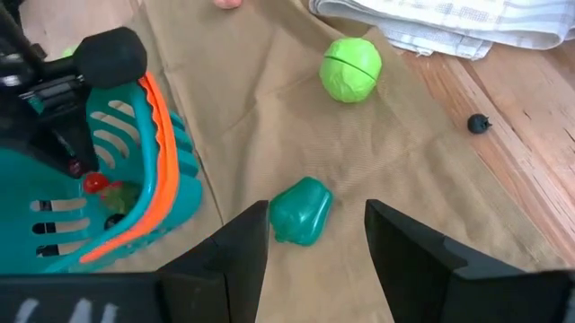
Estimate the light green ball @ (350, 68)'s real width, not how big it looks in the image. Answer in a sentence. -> The light green ball @ (350, 68) is approximately 46 mm in width.
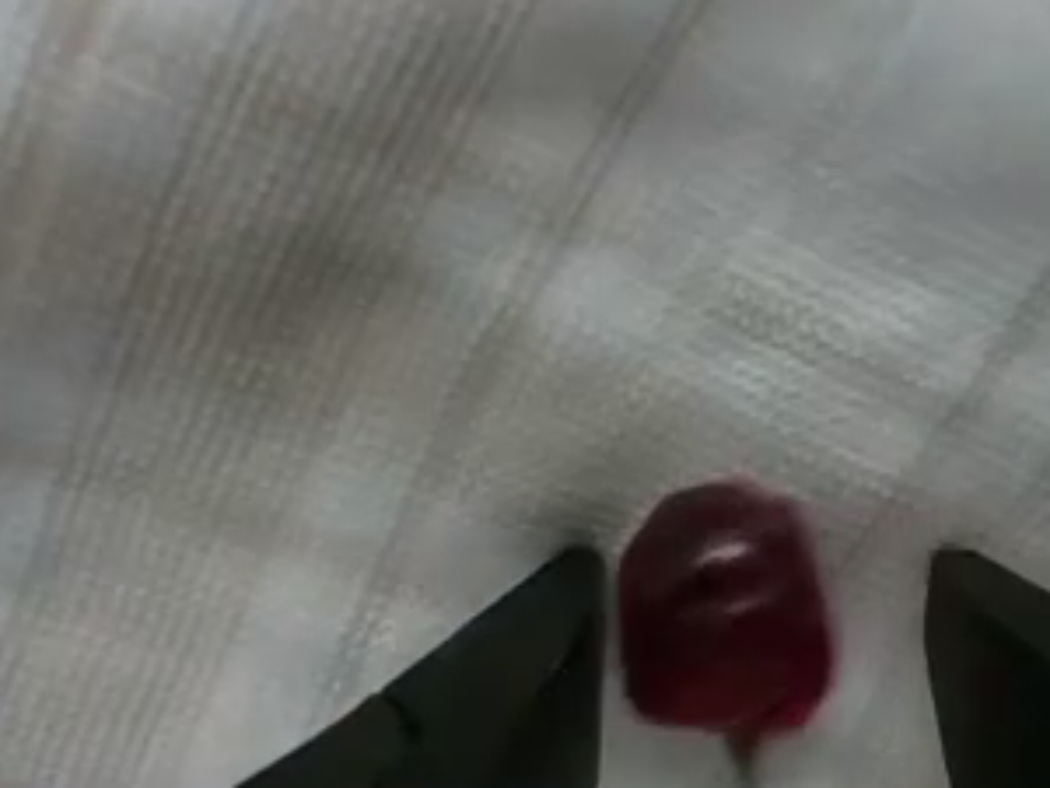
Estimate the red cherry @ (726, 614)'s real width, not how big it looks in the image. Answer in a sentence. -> The red cherry @ (726, 614) is approximately 17 mm in width.
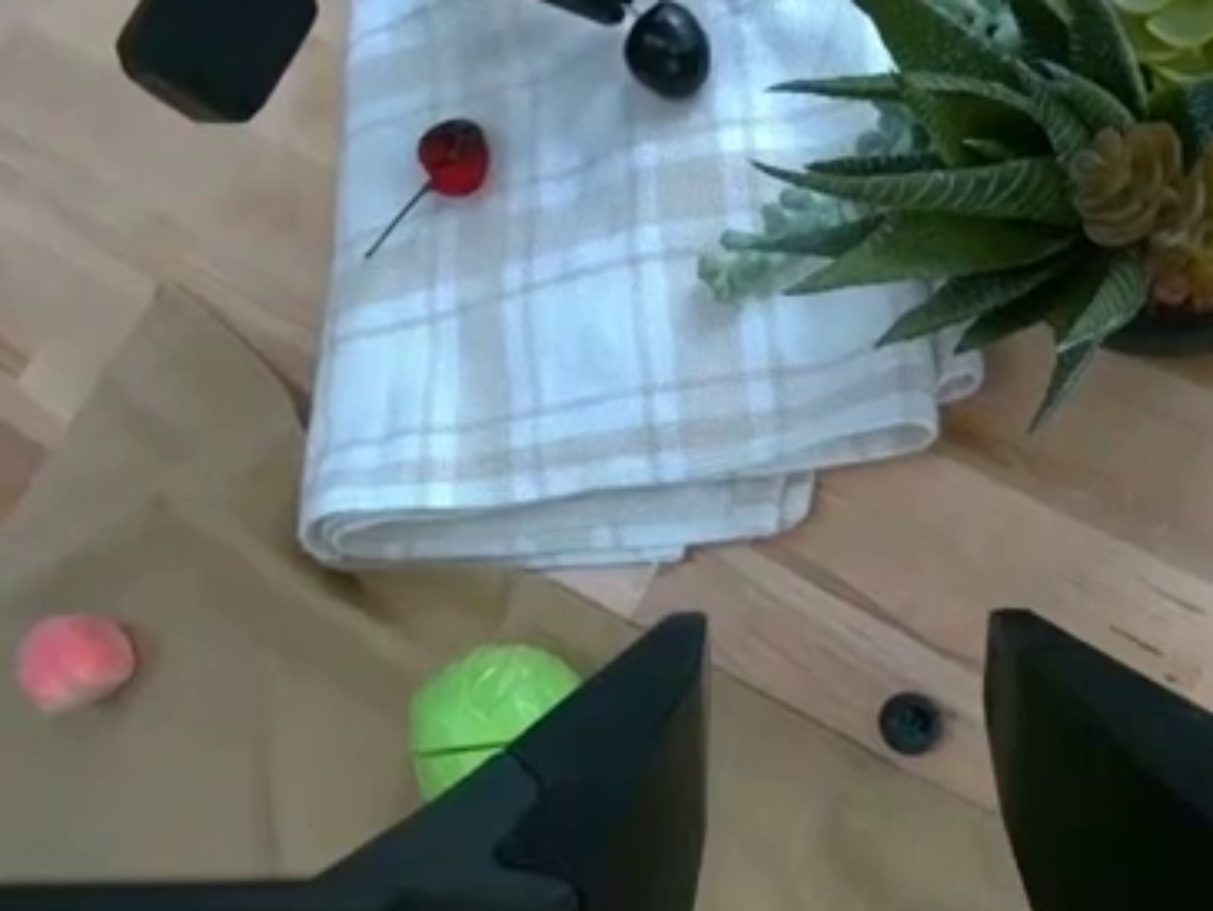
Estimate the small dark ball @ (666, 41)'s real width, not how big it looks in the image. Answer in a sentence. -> The small dark ball @ (666, 41) is approximately 23 mm in width.
